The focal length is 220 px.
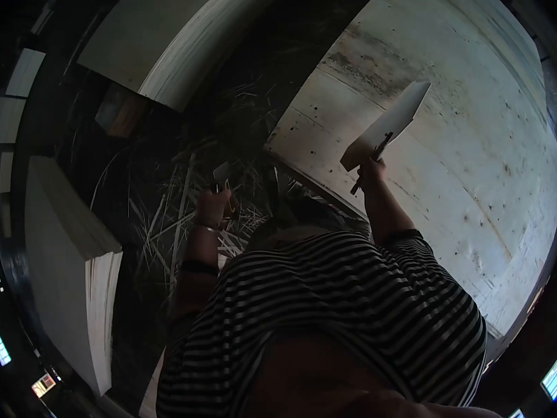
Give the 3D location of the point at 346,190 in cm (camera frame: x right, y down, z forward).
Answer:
(20.8, -5.8, 63.7)

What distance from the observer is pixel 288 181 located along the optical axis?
129.3cm

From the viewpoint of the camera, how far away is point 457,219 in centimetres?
58.3

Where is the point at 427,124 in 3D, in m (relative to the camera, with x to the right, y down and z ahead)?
(0.493, -0.287, 0.548)

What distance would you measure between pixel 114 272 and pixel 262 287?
115.6 centimetres

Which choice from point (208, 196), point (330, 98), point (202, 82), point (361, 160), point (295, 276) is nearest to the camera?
point (295, 276)

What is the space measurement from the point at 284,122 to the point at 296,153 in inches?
4.23

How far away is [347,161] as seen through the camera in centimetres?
54.4

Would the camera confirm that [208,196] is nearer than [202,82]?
Yes

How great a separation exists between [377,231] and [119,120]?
5.665 feet

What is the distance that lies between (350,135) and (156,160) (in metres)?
1.333

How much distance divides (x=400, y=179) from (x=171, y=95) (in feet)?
3.827

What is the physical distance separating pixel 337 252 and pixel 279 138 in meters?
0.493

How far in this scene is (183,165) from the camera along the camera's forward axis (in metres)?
1.325

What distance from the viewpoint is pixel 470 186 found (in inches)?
21.65

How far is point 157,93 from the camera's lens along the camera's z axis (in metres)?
0.846

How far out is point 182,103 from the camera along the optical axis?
1.112 metres

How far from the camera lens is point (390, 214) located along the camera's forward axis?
403 millimetres

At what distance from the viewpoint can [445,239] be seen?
0.613m

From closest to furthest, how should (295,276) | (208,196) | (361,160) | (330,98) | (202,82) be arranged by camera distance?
(295,276) → (208,196) → (361,160) → (330,98) → (202,82)

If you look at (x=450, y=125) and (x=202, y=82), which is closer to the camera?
(x=450, y=125)

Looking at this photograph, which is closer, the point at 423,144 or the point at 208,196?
the point at 208,196

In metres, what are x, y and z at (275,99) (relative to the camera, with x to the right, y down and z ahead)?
(-0.022, -0.683, 1.218)
